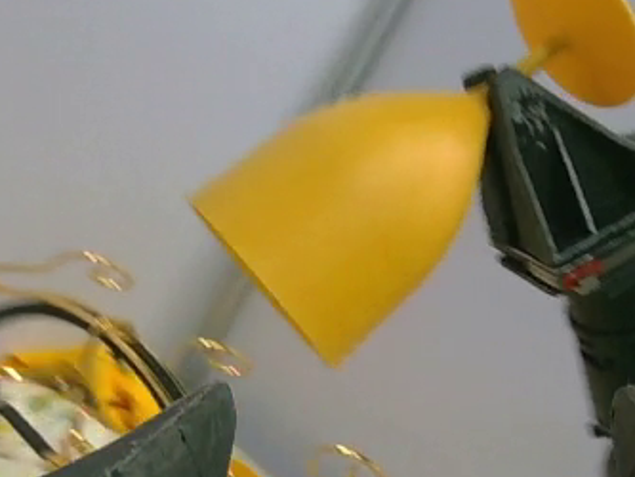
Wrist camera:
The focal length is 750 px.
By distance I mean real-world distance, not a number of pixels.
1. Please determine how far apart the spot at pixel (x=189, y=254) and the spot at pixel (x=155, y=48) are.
That's roughly 28.9 cm.
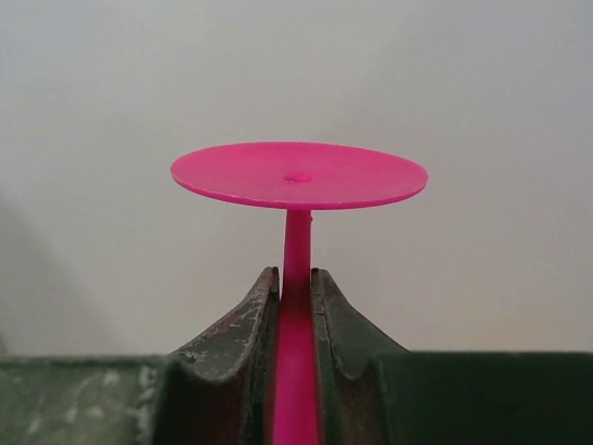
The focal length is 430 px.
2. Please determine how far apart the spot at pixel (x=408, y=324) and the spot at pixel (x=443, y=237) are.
That's roughly 15.3 cm.
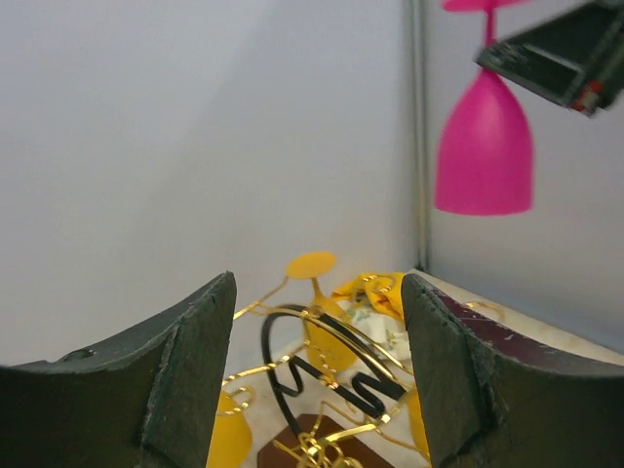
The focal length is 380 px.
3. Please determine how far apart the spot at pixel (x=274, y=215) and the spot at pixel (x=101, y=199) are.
That's roughly 29.1 cm.
